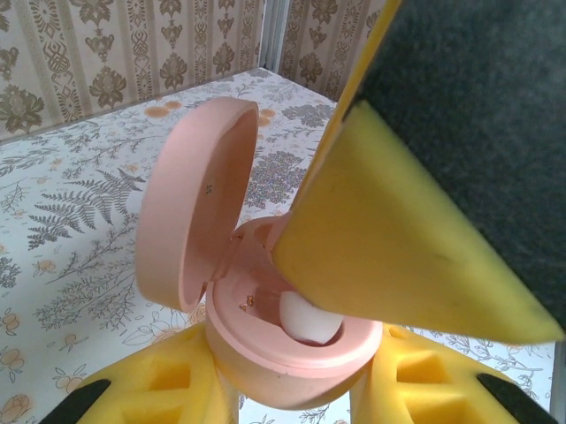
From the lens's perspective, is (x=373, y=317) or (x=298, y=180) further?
(x=298, y=180)

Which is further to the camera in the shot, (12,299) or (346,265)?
(12,299)

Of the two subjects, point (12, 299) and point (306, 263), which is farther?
point (12, 299)

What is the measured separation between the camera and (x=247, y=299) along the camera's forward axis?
0.242ft

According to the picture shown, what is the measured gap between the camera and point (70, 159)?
473mm

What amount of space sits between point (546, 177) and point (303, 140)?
59.9cm

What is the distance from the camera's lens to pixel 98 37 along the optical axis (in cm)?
53.9

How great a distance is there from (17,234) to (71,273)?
8.5 cm

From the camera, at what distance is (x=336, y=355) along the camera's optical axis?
6.3cm

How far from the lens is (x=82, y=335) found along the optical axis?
0.998 feet

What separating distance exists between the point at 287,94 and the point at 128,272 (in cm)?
53.8

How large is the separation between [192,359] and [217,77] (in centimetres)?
81.2

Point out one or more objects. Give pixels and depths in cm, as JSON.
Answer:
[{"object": "lid", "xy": [190, 202], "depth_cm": 5.4}, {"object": "white earbud", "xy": [309, 319], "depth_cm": 6.4}]

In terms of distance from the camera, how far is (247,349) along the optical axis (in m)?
0.062

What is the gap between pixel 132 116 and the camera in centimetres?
58.1

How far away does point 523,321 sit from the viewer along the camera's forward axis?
0.125 ft

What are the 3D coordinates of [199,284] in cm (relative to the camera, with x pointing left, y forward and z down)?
(2.0, 7.8, 1.6)

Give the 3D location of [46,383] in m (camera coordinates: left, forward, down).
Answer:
(0.192, 0.273, 0.137)
